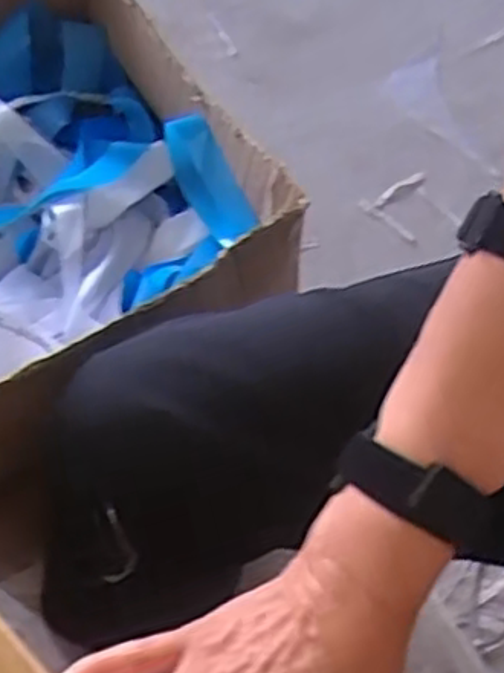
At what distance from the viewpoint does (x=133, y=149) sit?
73.3 centimetres

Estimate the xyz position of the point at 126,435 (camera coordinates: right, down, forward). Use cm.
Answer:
(-6.7, 5.2, 47.8)

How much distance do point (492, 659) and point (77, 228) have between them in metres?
0.577

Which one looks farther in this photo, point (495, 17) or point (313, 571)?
point (495, 17)

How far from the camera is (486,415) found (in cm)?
36.6

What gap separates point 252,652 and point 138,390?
0.550 feet

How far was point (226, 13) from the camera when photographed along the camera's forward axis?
1271 mm

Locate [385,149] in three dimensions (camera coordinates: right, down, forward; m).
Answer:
(0.176, -0.247, 1.168)

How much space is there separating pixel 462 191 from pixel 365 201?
0.126m

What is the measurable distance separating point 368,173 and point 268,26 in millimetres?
283

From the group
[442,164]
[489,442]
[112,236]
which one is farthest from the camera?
[442,164]

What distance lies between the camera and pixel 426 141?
46.09 inches

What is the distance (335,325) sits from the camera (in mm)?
496

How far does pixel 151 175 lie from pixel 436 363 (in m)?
0.431

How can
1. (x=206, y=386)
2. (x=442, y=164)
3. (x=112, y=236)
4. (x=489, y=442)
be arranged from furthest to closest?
(x=442, y=164), (x=112, y=236), (x=206, y=386), (x=489, y=442)

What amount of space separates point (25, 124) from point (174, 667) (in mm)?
496

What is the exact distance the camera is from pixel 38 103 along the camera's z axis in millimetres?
763

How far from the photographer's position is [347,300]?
0.507 m

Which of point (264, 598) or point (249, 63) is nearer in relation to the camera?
point (264, 598)

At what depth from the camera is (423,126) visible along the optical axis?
1.181m

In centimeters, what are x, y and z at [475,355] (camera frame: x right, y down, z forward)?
(9.0, 0.7, 36.0)

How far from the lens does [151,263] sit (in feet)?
2.295

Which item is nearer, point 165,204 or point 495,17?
point 165,204
